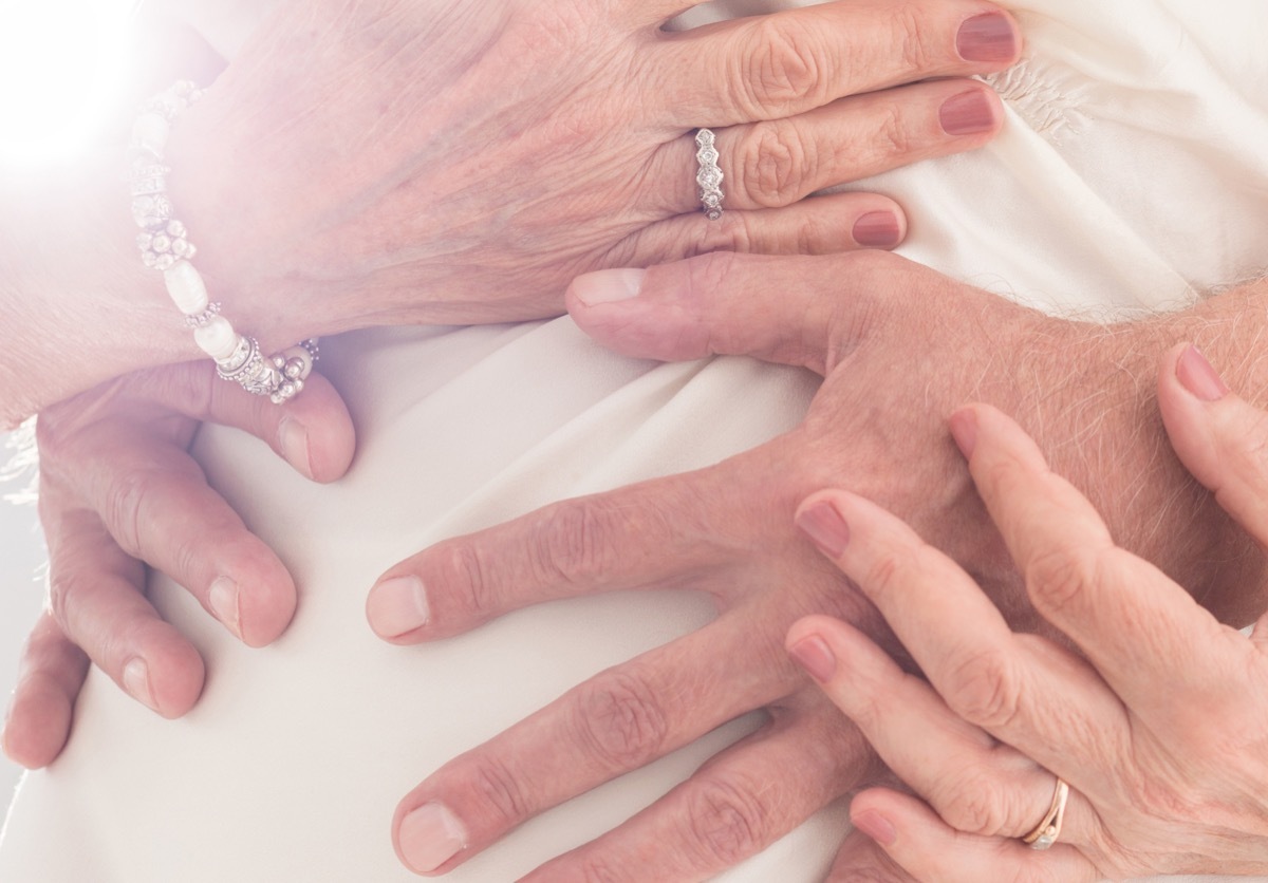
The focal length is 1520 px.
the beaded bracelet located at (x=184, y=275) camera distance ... 31.6 cm
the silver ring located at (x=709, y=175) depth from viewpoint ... 30.7 cm
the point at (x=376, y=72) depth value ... 30.6 cm
